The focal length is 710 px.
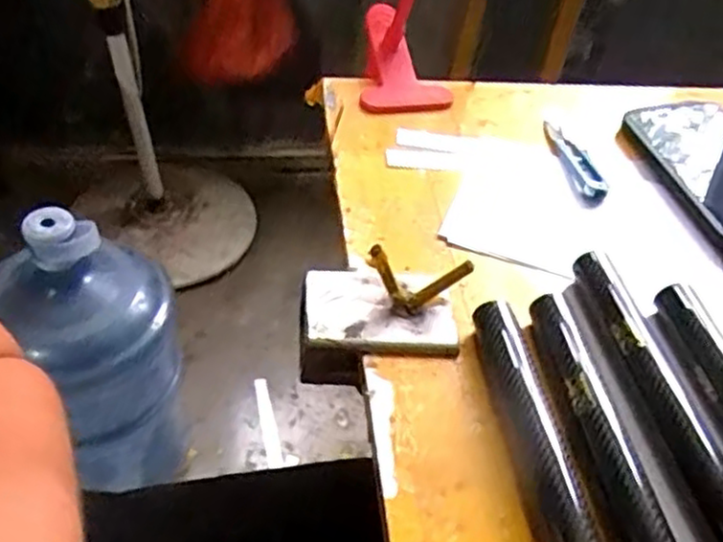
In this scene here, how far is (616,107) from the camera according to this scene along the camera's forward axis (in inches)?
22.81

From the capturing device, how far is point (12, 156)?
1.446 meters

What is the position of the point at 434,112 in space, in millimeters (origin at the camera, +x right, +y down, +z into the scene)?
(56, -123, 560)

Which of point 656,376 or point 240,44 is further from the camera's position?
point 240,44

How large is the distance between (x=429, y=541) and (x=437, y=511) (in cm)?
1.4

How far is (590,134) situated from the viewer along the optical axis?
1.844 feet

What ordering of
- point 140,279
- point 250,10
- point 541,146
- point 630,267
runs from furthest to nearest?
point 250,10 > point 140,279 > point 541,146 > point 630,267

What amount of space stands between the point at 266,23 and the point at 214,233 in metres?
0.445

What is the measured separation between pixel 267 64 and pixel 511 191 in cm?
114.3

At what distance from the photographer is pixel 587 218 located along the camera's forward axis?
18.93 inches

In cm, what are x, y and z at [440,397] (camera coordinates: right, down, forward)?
(3.9, 6.3, 36.0)

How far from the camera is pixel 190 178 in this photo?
59.74 inches

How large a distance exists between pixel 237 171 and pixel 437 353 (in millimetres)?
1374

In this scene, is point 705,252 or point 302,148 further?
point 302,148

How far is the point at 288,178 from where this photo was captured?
1.656 metres

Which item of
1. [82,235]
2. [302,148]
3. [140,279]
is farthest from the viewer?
[302,148]

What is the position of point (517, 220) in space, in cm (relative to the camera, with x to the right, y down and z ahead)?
(10.1, -3.2, 46.8)

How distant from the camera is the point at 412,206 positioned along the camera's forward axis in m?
0.470

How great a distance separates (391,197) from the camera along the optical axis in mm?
478

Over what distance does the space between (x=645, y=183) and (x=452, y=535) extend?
0.321 meters

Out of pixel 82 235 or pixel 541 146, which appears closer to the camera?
pixel 541 146

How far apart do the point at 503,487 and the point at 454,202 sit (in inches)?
8.25

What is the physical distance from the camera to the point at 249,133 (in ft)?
5.425
